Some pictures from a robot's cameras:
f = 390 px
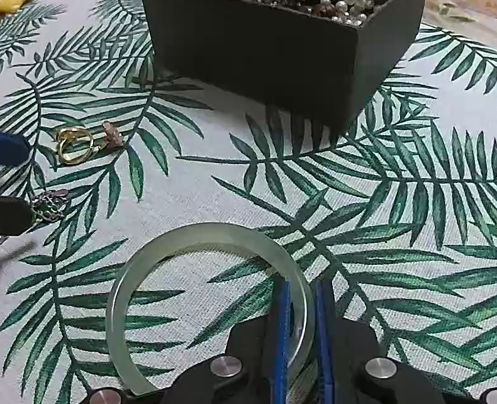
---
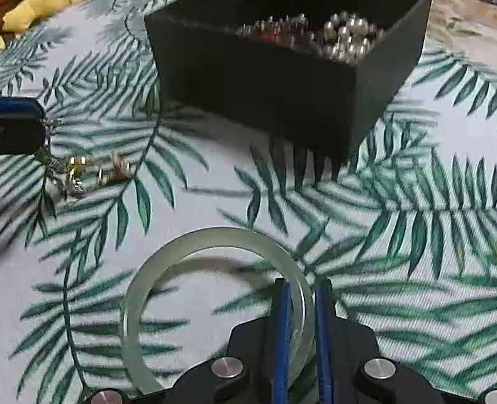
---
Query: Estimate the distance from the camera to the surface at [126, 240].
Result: 16.8 cm
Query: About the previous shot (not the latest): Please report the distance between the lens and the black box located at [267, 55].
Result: 16.9 cm
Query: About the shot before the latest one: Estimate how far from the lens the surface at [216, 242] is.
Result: 14.7 cm
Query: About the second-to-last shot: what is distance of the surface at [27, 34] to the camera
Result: 30.0 cm
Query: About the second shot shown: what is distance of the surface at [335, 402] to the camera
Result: 7.1 cm
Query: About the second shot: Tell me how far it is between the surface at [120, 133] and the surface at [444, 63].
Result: 22.3 cm
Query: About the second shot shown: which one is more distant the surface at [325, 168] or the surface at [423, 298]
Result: the surface at [325, 168]
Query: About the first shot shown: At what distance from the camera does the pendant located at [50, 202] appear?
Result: 16.4 cm
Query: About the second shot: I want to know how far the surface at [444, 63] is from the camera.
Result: 23.9 cm
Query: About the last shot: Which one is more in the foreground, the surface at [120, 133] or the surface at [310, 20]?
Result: the surface at [120, 133]
